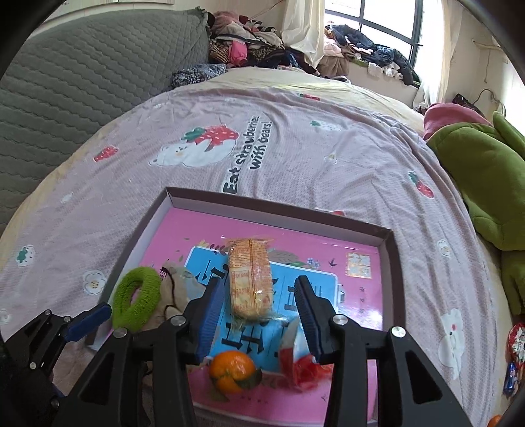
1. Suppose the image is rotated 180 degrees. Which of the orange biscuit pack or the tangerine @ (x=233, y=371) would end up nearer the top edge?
the tangerine
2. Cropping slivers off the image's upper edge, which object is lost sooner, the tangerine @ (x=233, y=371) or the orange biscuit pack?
the orange biscuit pack
